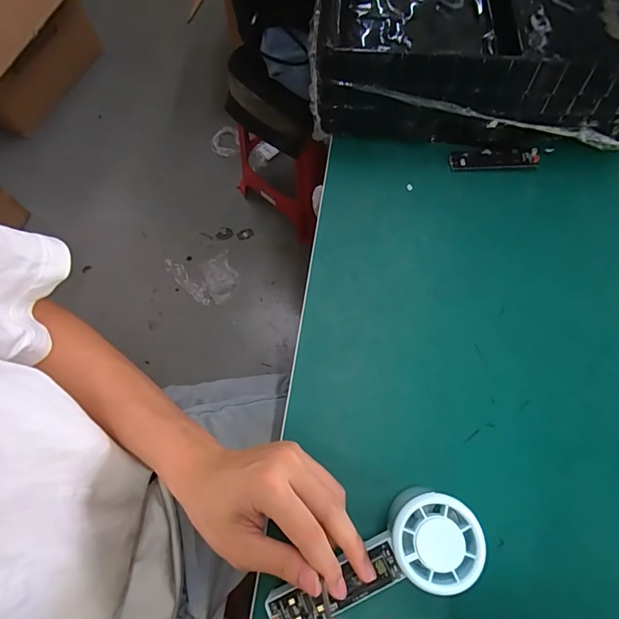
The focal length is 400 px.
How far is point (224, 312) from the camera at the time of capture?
115.6 cm

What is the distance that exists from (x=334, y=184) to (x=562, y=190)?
239 mm

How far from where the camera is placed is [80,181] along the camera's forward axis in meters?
1.577

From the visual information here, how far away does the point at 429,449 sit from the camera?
335 millimetres

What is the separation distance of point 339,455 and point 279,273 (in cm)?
89.1

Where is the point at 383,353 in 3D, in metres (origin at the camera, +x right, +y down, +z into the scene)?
(0.067, 0.040, 0.365)

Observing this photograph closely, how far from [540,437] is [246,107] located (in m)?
0.864

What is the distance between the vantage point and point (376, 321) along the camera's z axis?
0.378 m

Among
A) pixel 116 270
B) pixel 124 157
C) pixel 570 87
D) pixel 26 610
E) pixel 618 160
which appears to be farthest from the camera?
pixel 124 157

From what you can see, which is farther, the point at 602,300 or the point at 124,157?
the point at 124,157

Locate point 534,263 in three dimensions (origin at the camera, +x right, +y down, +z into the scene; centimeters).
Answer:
(22.4, -4.6, 39.9)

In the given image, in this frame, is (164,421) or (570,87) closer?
(164,421)

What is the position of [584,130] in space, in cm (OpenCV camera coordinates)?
(28.6, -18.7, 41.9)

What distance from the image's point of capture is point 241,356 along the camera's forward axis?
1116 millimetres

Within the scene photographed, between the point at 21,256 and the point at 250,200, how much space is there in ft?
3.165

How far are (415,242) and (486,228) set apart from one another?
0.075 m

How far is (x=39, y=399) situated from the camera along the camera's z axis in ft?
0.911

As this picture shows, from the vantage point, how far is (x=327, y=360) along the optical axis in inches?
14.22

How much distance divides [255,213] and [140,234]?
1.148 feet

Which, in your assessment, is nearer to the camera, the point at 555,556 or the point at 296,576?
the point at 296,576

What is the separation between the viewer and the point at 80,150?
4.960 feet

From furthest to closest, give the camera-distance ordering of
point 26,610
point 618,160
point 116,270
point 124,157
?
point 124,157 → point 116,270 → point 618,160 → point 26,610

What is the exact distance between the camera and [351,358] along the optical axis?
36.4 cm
